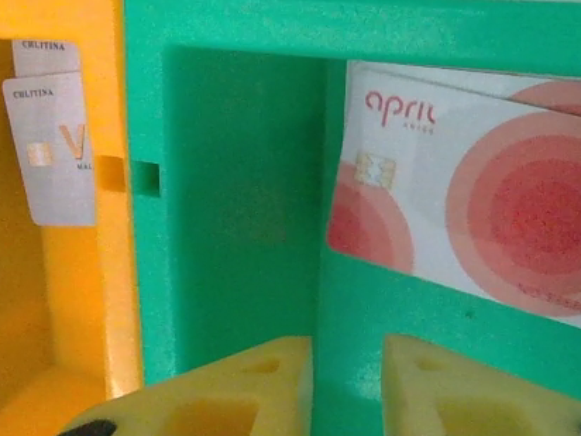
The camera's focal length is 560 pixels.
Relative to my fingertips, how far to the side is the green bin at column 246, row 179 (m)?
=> left: 0.023
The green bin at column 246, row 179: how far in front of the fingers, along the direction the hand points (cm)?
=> 4.4
